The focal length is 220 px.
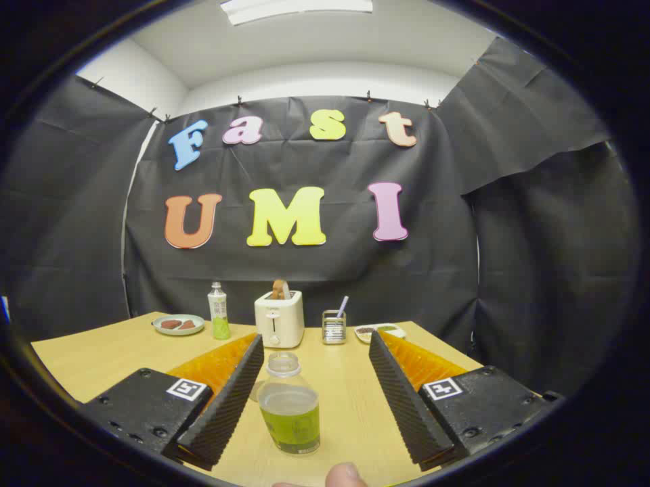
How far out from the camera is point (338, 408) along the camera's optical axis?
26.8cm

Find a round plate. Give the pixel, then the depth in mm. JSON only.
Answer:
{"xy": [179, 325], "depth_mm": 603}

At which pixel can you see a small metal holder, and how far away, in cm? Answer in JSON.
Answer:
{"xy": [334, 327], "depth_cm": 61.3}

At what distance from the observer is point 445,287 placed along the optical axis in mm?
832

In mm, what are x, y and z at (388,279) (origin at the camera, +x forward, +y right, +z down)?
(880, 270, 173)

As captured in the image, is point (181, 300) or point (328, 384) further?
point (181, 300)

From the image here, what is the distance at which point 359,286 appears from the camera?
88.0cm

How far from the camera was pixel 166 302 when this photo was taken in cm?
81.0

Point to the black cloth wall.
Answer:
[523,270]

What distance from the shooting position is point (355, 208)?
36.68 inches

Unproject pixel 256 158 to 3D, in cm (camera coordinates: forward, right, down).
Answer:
(95.4, -32.9, -47.8)

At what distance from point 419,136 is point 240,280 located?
1.22m

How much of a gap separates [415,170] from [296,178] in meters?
0.56

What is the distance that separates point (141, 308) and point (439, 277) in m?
1.48

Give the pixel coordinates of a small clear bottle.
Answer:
(288, 412)

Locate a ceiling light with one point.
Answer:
(296, 8)

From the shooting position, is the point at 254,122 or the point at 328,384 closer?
the point at 328,384

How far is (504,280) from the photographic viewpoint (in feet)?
2.08

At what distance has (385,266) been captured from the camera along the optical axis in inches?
35.09

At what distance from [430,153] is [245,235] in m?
1.02

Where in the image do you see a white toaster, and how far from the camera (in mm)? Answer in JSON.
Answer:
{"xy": [279, 318], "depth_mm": 553}

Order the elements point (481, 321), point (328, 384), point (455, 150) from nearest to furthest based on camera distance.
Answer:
point (328, 384), point (481, 321), point (455, 150)

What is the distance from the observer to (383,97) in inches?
41.38
